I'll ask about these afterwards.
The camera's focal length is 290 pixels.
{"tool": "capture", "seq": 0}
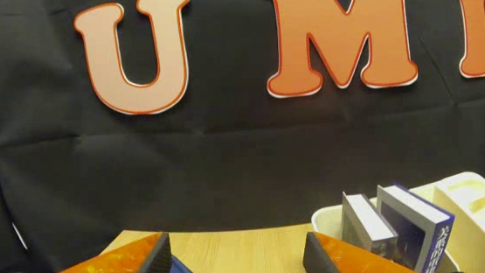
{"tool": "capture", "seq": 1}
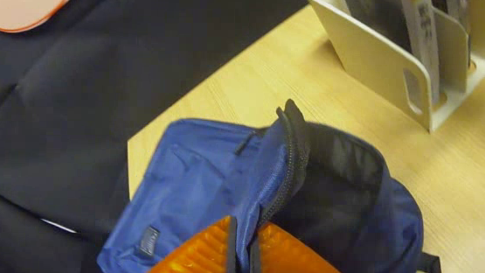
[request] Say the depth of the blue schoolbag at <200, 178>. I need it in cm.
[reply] 39.4
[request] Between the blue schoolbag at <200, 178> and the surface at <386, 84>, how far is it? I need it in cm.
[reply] 30.6
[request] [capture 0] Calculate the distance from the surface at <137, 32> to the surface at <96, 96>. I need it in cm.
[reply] 21.1
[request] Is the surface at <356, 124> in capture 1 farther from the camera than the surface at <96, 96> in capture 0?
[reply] No
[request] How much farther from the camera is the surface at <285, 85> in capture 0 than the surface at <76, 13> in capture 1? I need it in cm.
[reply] 15.9
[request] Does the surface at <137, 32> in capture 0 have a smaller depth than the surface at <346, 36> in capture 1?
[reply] No
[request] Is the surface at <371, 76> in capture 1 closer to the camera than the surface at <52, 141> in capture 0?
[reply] Yes
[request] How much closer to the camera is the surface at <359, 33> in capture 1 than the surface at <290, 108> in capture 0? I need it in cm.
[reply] 30.6
